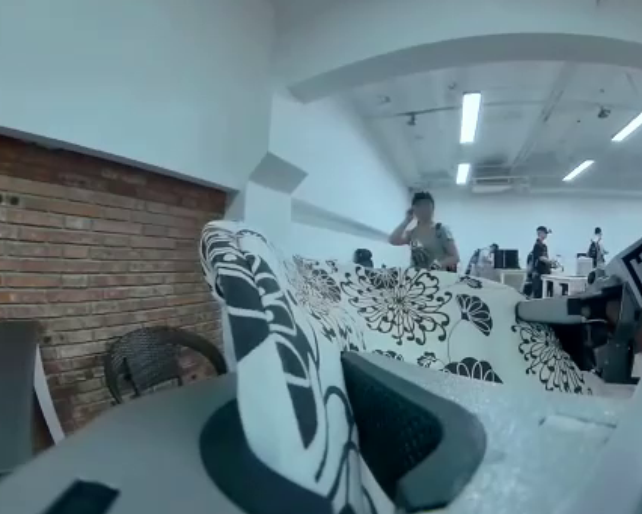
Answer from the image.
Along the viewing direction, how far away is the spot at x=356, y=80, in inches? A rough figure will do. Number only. 48
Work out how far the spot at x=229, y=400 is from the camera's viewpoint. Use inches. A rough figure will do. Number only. 3
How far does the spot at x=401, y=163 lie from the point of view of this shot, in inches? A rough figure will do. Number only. 172
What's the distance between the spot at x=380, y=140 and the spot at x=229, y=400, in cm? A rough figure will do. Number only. 424
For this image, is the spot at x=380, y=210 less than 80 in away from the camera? No
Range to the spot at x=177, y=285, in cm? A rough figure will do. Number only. 116
